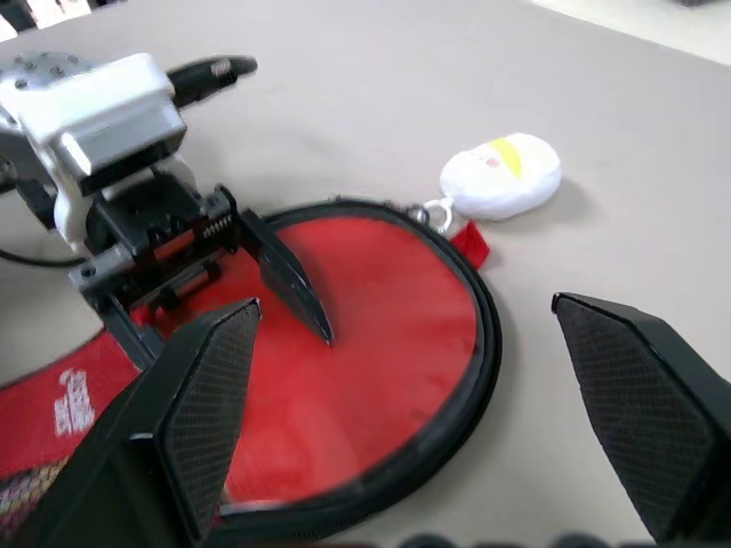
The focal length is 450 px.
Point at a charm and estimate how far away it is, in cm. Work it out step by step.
Location: (500, 176)
Opposite edges: (449, 197), (559, 159)
Size in the image = √((559 - 449)² + (197 - 159)²) = 116 px
Physical size ≈ 6.5 cm
Depth = focal length × physical size / size in the image = 450 × 6.5 / 116 = 25.2 cm
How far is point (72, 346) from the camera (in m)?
0.250
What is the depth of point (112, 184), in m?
0.173
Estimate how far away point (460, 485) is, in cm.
19.0
